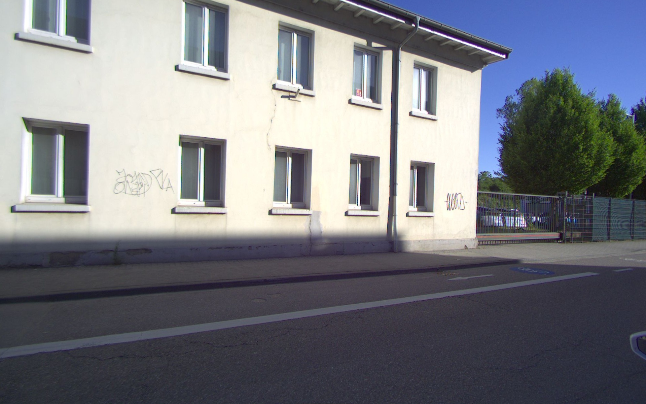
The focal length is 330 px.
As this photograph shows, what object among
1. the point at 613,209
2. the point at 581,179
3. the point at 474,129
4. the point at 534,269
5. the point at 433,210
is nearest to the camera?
the point at 534,269

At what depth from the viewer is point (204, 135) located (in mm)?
7548

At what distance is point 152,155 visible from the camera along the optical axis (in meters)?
7.07

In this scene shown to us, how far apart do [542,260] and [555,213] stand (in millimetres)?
6449

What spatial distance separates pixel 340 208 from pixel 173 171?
14.2ft

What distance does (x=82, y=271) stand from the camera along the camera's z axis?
631cm

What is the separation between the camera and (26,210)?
6084mm

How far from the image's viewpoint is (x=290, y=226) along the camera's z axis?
8.57m

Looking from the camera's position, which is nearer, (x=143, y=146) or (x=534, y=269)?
(x=143, y=146)

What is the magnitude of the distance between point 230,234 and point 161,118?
2882mm

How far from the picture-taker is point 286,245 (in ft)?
27.7

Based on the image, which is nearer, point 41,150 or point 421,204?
point 41,150

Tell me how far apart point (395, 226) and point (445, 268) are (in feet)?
7.07

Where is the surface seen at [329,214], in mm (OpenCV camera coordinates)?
(120, 275, 9085)

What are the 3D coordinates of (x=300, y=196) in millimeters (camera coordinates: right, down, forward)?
(-688, -209, 9040)

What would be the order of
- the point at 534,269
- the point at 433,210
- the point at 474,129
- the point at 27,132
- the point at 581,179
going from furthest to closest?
the point at 581,179 → the point at 474,129 → the point at 433,210 → the point at 534,269 → the point at 27,132

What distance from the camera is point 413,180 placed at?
10.9m

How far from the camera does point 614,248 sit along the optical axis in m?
13.3

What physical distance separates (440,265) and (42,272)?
8.56 m

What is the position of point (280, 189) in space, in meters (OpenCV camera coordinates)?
(-1.21, -0.40, 8.89)

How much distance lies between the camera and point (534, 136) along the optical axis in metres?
15.9

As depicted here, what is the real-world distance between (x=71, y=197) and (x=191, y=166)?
7.85ft

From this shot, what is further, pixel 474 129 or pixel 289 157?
pixel 474 129
